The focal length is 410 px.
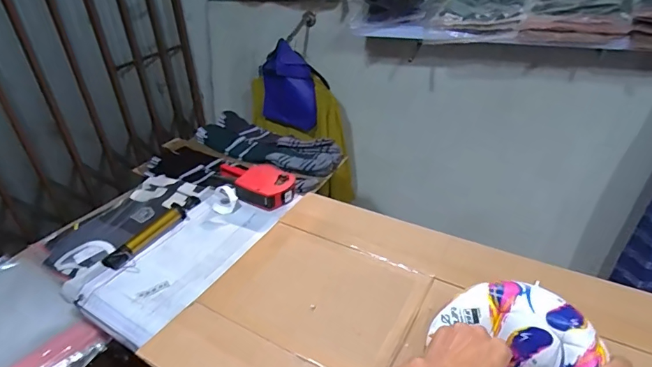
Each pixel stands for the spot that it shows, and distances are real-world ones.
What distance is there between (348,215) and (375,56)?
110.4 centimetres

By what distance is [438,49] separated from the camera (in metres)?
1.673

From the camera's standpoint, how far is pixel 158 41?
7.193 feet

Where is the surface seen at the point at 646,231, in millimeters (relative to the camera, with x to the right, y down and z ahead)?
(1064, 161, 1372)

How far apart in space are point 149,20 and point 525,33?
1.797 m

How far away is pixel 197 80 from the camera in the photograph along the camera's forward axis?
2358 millimetres

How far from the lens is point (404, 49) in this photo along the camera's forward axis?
1.685 m

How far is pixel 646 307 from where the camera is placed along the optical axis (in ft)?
2.189

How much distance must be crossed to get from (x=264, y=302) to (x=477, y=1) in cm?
129.4

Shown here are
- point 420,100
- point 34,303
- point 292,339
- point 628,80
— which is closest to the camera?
point 292,339

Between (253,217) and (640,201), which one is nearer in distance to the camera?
(253,217)

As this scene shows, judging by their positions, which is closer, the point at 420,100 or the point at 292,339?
the point at 292,339

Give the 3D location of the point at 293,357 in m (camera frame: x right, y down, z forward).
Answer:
(-0.051, 0.274, 0.650)

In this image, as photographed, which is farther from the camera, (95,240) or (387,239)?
(95,240)

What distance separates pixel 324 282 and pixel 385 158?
4.293ft

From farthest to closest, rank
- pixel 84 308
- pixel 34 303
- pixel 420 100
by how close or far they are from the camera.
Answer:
pixel 420 100 > pixel 34 303 > pixel 84 308

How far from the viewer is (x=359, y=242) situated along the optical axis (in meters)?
0.872

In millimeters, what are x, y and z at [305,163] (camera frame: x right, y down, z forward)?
(-65, -63, 1301)

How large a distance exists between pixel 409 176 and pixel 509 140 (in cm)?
47.2

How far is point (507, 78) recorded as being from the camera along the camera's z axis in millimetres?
1677

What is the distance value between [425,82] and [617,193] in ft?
2.845

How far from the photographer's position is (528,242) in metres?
1.848

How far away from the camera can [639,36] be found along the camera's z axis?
1176 mm
